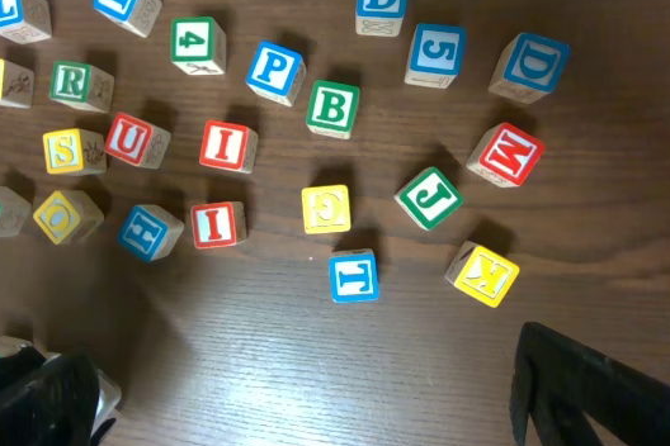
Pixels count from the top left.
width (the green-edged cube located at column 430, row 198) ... 0.031 m
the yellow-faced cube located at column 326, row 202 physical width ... 0.030 m
